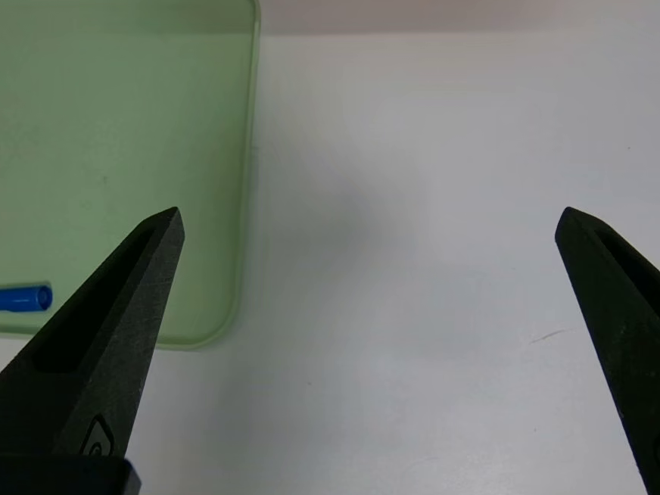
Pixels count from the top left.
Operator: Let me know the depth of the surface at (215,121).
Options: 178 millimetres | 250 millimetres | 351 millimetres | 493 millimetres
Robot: 351 millimetres
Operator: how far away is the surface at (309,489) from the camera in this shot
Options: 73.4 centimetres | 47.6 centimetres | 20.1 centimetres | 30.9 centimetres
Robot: 30.9 centimetres
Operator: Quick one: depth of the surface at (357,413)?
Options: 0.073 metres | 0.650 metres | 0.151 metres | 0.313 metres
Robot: 0.313 metres
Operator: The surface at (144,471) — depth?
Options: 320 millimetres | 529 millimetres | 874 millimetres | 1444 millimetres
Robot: 320 millimetres
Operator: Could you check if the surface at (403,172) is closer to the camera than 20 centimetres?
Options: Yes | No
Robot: No
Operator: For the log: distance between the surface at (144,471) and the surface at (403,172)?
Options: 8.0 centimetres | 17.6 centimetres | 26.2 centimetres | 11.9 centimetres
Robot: 26.2 centimetres
